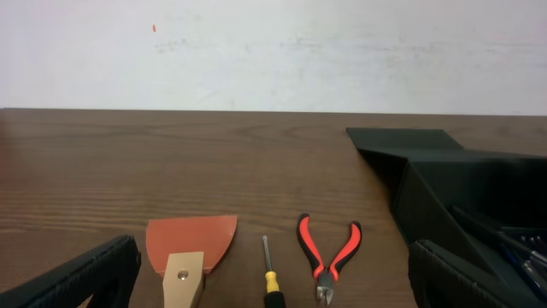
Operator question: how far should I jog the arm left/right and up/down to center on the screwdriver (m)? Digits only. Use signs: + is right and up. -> (+0.001, -0.146)
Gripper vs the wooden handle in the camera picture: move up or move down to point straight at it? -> down
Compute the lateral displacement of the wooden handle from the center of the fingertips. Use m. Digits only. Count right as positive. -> -0.086
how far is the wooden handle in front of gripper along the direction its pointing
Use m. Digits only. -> 0.110
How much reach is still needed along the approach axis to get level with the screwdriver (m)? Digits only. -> 0.094
